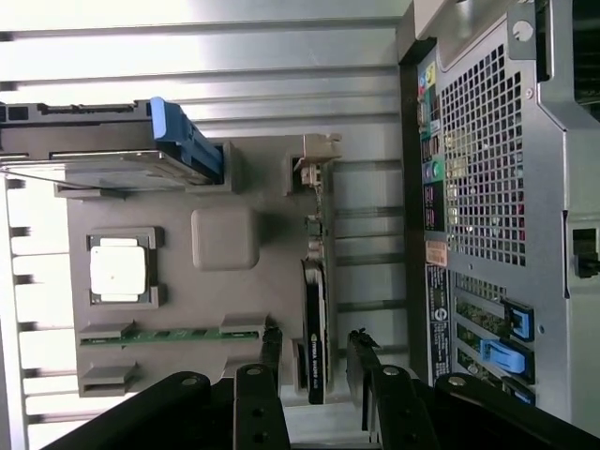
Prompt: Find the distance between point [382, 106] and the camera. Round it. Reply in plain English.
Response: The scene depth at point [382, 106] is 12in.

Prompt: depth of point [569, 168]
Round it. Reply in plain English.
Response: Along the camera's viewing axis, point [569, 168] is 6in out.

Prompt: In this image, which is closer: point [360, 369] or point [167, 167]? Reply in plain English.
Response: Of point [360, 369] and point [167, 167], the camera is closer to point [360, 369].

